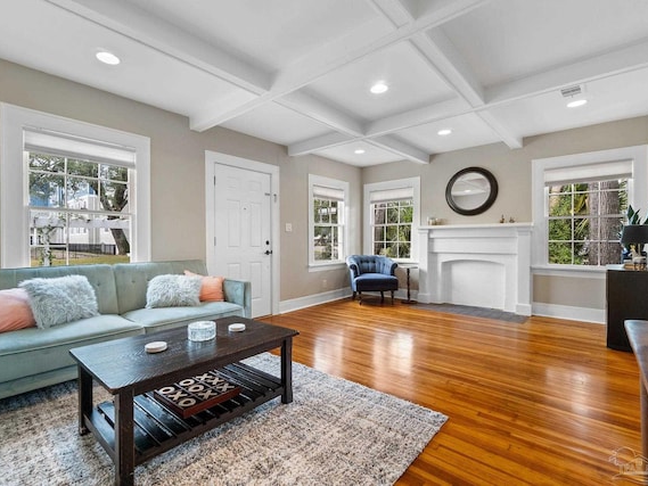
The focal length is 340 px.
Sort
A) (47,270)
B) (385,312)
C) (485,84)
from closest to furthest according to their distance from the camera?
1. (47,270)
2. (485,84)
3. (385,312)

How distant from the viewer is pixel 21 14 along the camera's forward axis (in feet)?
6.67

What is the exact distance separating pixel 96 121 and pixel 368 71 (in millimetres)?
2515

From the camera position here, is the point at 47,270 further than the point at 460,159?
No

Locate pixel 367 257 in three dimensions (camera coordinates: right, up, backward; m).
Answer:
(0.76, -0.26, -6.01)

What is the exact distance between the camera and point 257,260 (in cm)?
461

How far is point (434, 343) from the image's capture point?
351cm

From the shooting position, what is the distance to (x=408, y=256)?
6.11 m

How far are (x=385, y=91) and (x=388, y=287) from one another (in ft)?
10.1

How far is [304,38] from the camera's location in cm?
240

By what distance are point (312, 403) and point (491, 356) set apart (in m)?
1.85

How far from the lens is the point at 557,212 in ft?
15.7

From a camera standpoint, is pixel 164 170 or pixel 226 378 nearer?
pixel 226 378

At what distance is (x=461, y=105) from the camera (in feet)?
10.9

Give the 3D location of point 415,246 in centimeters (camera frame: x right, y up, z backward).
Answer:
(158, -6, -597)

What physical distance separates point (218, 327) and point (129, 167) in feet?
6.80

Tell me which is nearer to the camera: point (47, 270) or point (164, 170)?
point (47, 270)

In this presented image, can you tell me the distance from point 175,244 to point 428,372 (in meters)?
2.84

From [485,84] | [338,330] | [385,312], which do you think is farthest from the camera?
[385,312]

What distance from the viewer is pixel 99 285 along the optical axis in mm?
2853

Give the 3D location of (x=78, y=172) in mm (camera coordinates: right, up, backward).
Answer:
(-2272, 652, -3004)

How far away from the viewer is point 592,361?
9.99 ft

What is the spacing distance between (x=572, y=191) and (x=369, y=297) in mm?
3315
